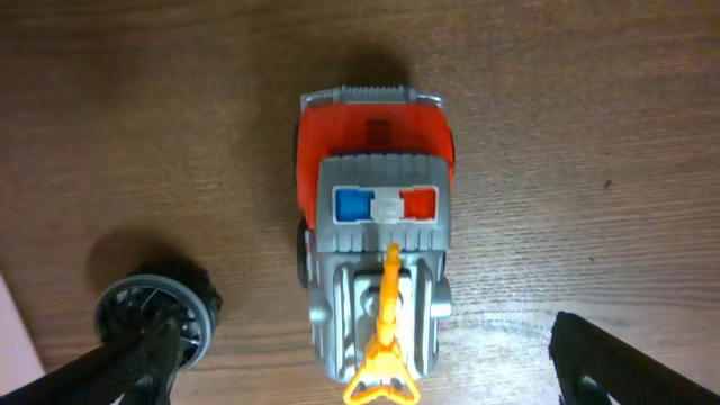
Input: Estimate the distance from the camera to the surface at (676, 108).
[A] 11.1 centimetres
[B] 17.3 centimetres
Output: B
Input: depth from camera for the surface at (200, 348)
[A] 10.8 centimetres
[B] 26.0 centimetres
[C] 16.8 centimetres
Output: C
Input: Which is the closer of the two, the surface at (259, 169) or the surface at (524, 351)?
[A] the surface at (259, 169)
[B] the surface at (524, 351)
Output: A
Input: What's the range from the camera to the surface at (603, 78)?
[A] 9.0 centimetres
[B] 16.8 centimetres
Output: B
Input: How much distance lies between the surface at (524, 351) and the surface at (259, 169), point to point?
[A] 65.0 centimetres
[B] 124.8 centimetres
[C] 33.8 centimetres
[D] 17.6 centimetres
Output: D
